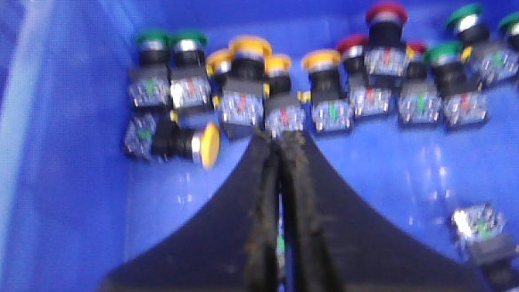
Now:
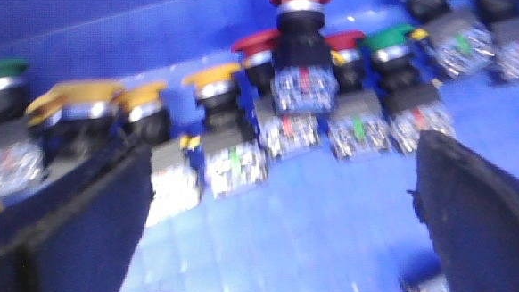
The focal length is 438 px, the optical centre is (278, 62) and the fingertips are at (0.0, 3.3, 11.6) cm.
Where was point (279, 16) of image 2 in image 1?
[371, 27]
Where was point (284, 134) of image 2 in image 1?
[367, 99]
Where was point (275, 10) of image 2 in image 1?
[368, 25]
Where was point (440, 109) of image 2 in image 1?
[481, 98]
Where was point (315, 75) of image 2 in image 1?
[395, 55]
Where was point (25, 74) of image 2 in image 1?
[203, 46]
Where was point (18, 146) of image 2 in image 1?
[198, 80]
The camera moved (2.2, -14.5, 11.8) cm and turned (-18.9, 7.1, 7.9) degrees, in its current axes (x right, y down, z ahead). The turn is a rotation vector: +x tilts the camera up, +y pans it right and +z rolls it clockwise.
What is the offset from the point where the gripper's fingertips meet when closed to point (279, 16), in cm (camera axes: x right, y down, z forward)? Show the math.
Same point in image 1: (371, 27)
Lens distortion: small
Without the rotation = (371, 27) rotated by (18.9, -7.1, -7.9) degrees = (304, -136)
Disparity in y = -136 - 16 = -152 px
Pixels from centre = -136 - 62 = -198 px
Depth = (focal length * move down - pixels from centre * move ahead) / disparity = (438 * (-14.5) - (-198) * 11.8) / (-152) = (-6351 - (-2336.4)) / (-152) = -4014.6 / (-152) = 26.4 cm
Right of the camera = (x - centre x) * depth / focal length = (279 - 278) * 26.4 / 438 = 0.1 cm
Down from the camera = (y - centre y) * depth / focal length = (16 - 62) * 26.4 / 438 = -2.8 cm
Offset = (right, down, depth) - fingertips = (0.1, -2.8, 26.4) - (0.0, 3.3, 11.6) = (0.1, -6.1, 14.8) cm
If I closed now, would that point be between the fingertips? no
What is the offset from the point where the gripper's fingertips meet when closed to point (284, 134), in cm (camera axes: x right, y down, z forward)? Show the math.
Same point in image 1: (367, 99)
Lens distortion: small
Without the rotation = (367, 99) rotated by (18.9, -7.1, -7.9) degrees = (307, -56)
Disparity in y = -56 - 134 = -190 px
Pixels from centre = -56 - 62 = -118 px
Depth = (focal length * move down - pixels from centre * move ahead) / disparity = (438 * (-14.5) - (-118) * 11.8) / (-190) = (-6351 - (-1392.4)) / (-190) = -4958.6 / (-190) = 26.1 cm
Right of the camera = (x - centre x) * depth / focal length = (284 - 278) * 26.1 / 438 = 0.4 cm
Down from the camera = (y - centre y) * depth / focal length = (134 - 62) * 26.1 / 438 = 4.3 cm
Offset = (right, down, depth) - fingertips = (0.4, 4.3, 26.1) - (0.0, 3.3, 11.6) = (0.4, 1.0, 14.5) cm
If I closed now, would that point be between the fingertips? no
